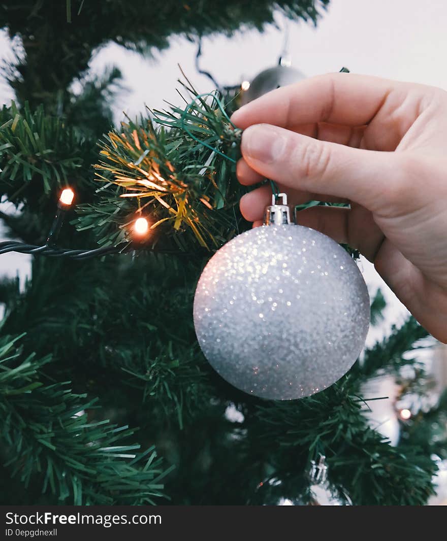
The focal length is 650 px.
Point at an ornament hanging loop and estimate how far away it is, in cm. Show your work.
Position in the image: (278, 211)
Edges: (274, 225), (282, 193)
Apparent size = sqrt((282 - 274)**2 + (225 - 193)**2) = 33 px
Physical size ~ 1.2 cm
Distance = focal length * physical size / apparent size = 650 * 1.2 / 33 = 23.6 cm
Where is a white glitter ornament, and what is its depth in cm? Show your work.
Position in the image: (281, 309)
Edges: (281, 194), (284, 398)
Apparent size = sqrt((284 - 281)**2 + (398 - 194)**2) = 204 px
Physical size ~ 7.0 cm
Distance = focal length * physical size / apparent size = 650 * 7.0 / 204 = 22.3 cm
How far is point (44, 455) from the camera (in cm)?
25.3
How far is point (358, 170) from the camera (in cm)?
24.3
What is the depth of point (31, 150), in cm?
26.6
